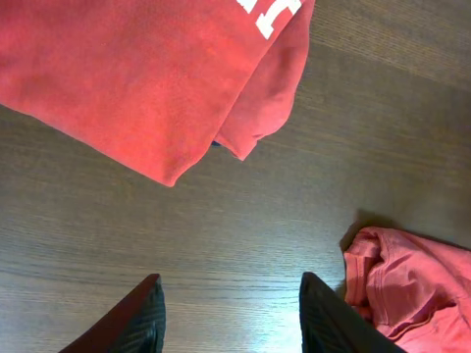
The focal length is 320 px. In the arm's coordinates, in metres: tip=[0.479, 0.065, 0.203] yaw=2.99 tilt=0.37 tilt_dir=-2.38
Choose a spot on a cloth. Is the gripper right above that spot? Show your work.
Cloth: at (447, 300)
Where the gripper would land: (180, 174)
Offset right in the image ≈ 0.312 m
Offset up in the image ≈ -0.158 m
Image right, in the arm's axes = (cos(yaw), sin(yaw)) = (cos(2.99), sin(2.99)) = (-0.989, 0.151)
Image up, in the arm's axes = (-sin(yaw), cos(yaw)) = (-0.151, -0.989)
Move = offset right · image right + offset up · image up = 0.312 · (-0.989, 0.151) + (-0.158) · (-0.151, -0.989) = (-0.285, 0.203) m
New position = tip + move = (0.479, 0.065) + (-0.285, 0.203) = (0.194, 0.268) m
Distance to move = √((-0.285)² + 0.203²) = 0.350 m
Lined up (within 0.02 m)? 0.350 ≥ 0.02, so no
